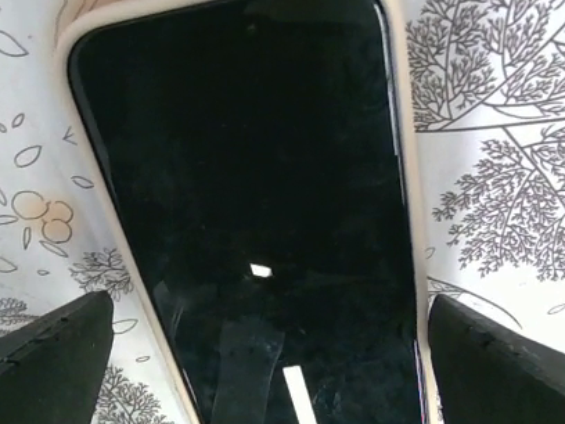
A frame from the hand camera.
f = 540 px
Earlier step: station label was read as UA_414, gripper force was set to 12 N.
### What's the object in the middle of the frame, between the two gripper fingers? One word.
Phone

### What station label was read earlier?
The station label was UA_414.

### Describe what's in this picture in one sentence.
A smartphone with its screen off, in a pale pinkish case, lies on a white surface printed with branches and leaves, with dark gripper fingers on either side of it.

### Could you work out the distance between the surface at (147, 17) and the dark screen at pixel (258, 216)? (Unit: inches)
I'd say 2.0 in.

